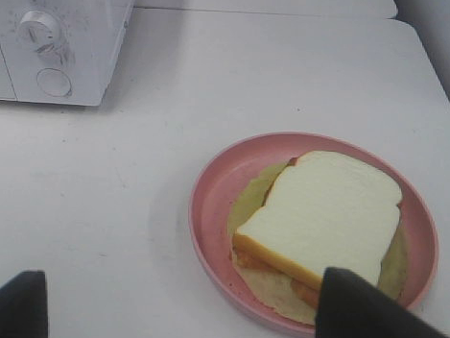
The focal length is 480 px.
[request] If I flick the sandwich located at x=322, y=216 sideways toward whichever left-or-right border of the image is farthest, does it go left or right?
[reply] Left
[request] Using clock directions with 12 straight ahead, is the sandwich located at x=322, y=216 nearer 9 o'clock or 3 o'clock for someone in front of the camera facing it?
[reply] 9 o'clock
